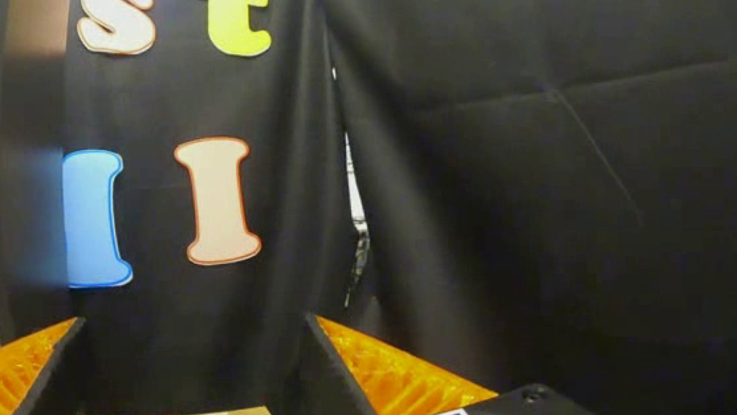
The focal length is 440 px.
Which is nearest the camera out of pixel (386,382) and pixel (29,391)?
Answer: pixel (29,391)
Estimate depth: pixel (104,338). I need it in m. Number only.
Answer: 0.689
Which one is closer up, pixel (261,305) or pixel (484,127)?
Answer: pixel (484,127)
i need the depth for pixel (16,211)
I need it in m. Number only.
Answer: 0.268
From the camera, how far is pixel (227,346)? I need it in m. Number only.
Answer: 0.873
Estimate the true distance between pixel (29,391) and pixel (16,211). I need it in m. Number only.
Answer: 0.294
